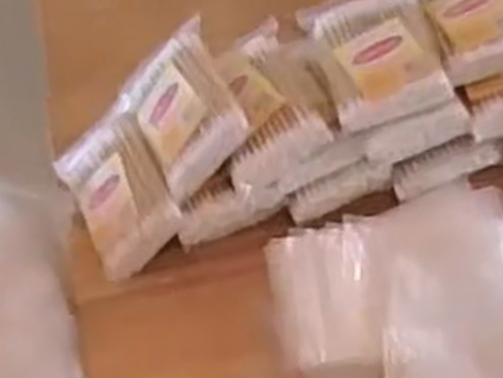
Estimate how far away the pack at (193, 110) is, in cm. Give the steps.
Edges: (197, 18), (177, 204)
True size ≈ 9.7 cm
Size in the image = √((197 − 177)² + (204 − 18)²) = 187 px
Focal length ≈ 1140 px
Distance from the camera = focal length × true size / size in the image = 1140 × 9.7 / 187 = 59.1 cm
